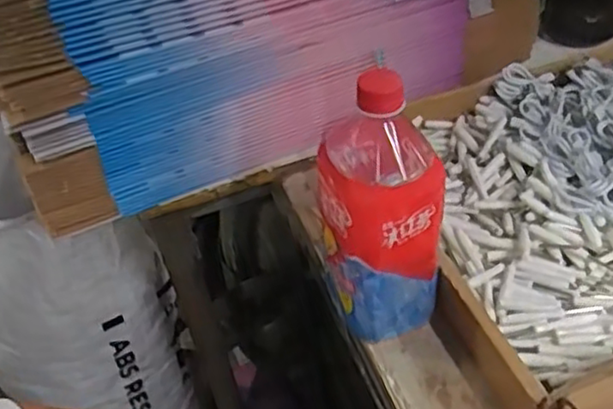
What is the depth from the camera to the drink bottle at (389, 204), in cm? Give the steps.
Opposite edges: (380, 67), (380, 341)
True span across the view ≈ 19.9 cm
Span in pixels = 341 - 67 = 274 px
Focal length ≈ 660 px
Depth = focal length × true span / span in pixels = 660 × 19.9 / 274 = 47.9 cm
